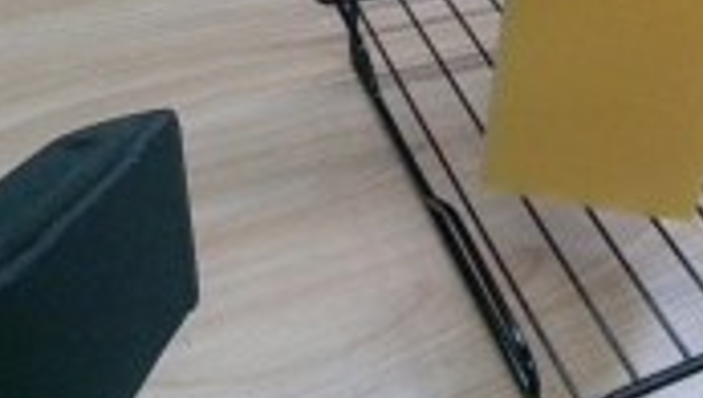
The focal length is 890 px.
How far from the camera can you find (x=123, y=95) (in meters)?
0.360

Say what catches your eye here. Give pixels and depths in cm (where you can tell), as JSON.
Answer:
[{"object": "yellow sponge", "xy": [640, 26], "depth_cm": 21.9}, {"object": "black wire rack", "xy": [444, 201]}]

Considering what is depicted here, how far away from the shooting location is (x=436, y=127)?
13.76 inches

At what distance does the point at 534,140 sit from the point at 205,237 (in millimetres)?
121

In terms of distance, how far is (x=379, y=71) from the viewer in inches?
14.63

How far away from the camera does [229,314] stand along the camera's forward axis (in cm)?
29.5

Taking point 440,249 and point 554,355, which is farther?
point 440,249

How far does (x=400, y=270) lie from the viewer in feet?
1.001

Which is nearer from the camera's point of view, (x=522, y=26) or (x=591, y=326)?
(x=522, y=26)

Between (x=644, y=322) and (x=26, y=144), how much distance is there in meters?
0.229

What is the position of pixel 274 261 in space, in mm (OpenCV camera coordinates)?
(-24, 20, 309)

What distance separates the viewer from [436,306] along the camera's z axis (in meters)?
0.295

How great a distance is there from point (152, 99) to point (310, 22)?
3.04 inches

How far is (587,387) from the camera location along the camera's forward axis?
27.6cm

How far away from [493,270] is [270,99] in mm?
117

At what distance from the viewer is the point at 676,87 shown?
0.230 m

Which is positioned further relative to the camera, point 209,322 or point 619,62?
point 209,322

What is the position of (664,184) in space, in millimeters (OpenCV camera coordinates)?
(95, -4, 257)
